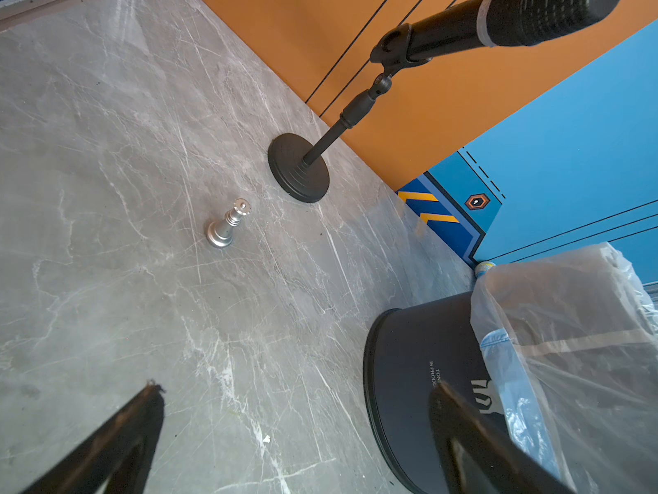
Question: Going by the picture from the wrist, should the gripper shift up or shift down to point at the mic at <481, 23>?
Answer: up

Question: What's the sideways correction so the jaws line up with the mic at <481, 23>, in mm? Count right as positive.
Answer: 144

